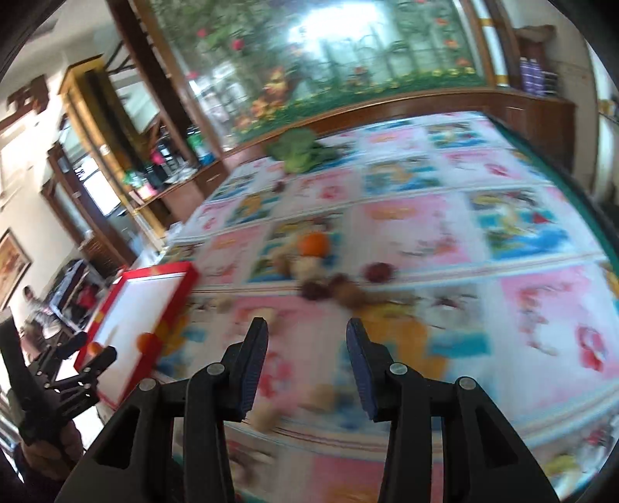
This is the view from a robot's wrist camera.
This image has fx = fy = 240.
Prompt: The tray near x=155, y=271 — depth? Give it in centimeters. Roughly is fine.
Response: 39 cm from the camera.

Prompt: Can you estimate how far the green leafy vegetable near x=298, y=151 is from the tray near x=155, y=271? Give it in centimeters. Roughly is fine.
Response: 38 cm

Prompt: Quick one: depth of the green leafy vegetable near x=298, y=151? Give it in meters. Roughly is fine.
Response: Estimated at 0.47 m.

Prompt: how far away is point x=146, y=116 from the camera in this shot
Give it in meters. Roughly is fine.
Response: That's 3.44 m.

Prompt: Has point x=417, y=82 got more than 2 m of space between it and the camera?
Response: No

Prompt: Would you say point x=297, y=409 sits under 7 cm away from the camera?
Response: No

